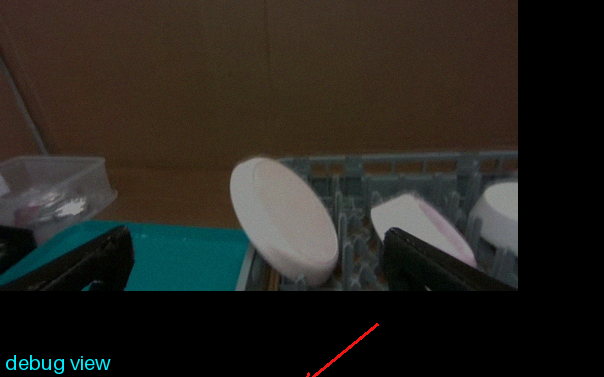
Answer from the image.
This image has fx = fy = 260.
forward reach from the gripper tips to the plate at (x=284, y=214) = 18 centimeters
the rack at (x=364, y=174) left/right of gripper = right
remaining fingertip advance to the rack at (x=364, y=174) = 36 centimeters
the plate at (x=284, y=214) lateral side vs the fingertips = right
